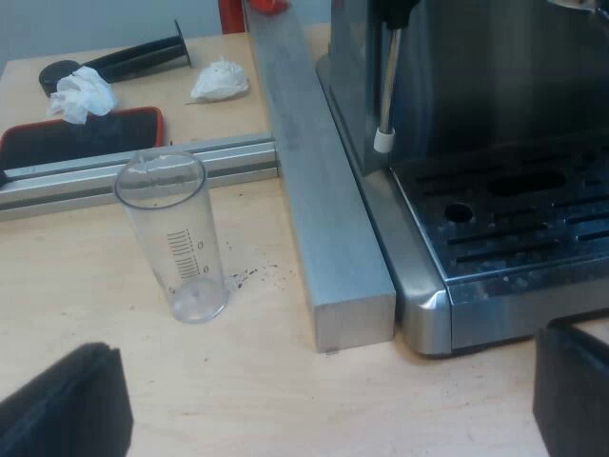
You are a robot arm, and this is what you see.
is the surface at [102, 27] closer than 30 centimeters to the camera no
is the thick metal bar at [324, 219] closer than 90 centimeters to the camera yes
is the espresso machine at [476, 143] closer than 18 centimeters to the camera no
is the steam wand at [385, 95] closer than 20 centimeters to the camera no
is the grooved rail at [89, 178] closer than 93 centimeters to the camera yes
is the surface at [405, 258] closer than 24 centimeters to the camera no
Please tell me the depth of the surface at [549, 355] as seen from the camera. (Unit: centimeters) about 11.1 centimeters
